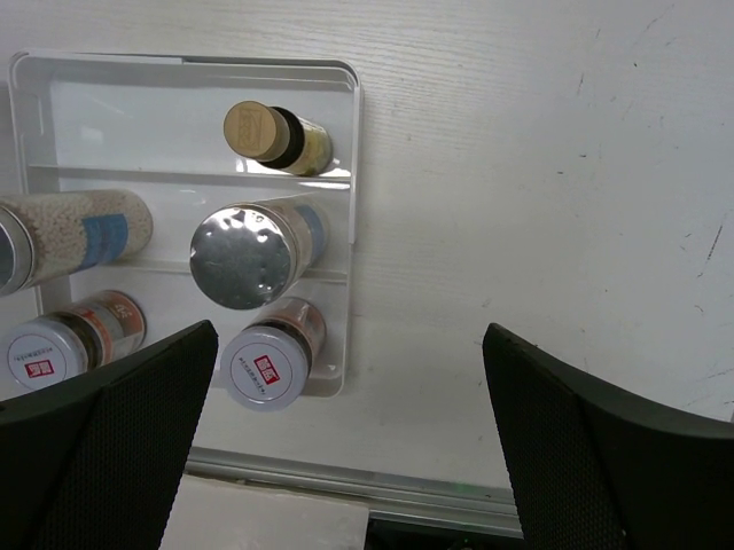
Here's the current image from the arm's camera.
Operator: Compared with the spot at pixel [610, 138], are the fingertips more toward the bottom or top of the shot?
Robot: bottom
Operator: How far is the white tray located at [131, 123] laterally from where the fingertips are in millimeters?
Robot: left by 194 mm
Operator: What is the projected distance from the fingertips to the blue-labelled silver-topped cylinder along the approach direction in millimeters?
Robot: approximately 82 mm
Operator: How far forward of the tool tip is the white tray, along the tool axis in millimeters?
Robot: approximately 258 mm
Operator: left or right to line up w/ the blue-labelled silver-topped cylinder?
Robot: left
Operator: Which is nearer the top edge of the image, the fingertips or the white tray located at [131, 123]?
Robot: the white tray located at [131, 123]
